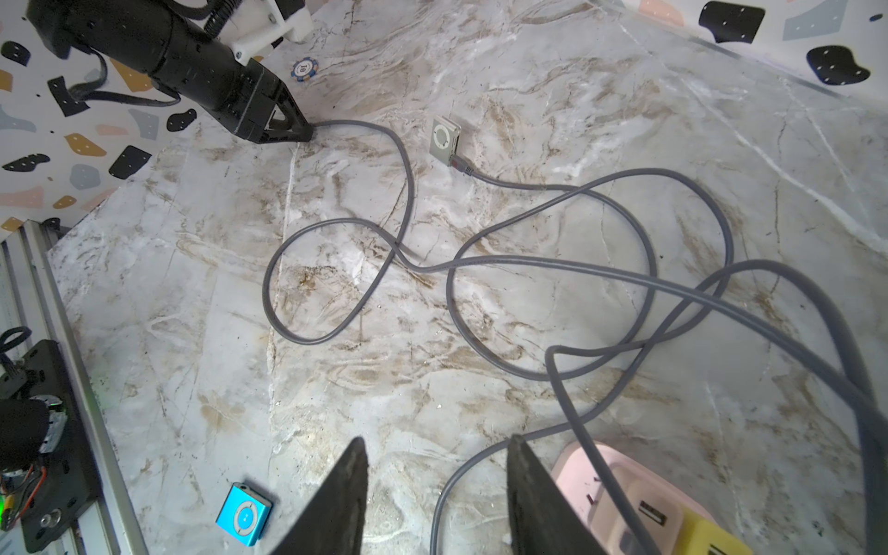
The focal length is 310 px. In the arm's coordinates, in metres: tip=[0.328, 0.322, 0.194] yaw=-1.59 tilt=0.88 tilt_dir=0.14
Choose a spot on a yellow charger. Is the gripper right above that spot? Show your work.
Yellow charger: pixel (698, 534)
Going straight down, the gripper lands at: (478, 432)
Gap right in the image ≈ 0.109 m
Gap up in the image ≈ -0.037 m
Image right, in the arm's axes = (cos(yaw), sin(yaw)) = (cos(-1.59), sin(-1.59)) = (-0.019, -1.000)
Image up, in the arm's axes = (-sin(yaw), cos(yaw)) = (1.000, -0.019)
Move = gap right × image right + gap up × image up = 0.109 × (-0.019, -1.000) + (-0.037) × (1.000, -0.019) = (-0.039, -0.108) m
Goal = tip + move = (0.328, 0.322) + (-0.039, -0.108) = (0.289, 0.214) m
Length of the move = √((-0.039)² + (-0.108)²) = 0.115 m
Lined up (within 0.02 m)? 0.115 ≥ 0.02, so no
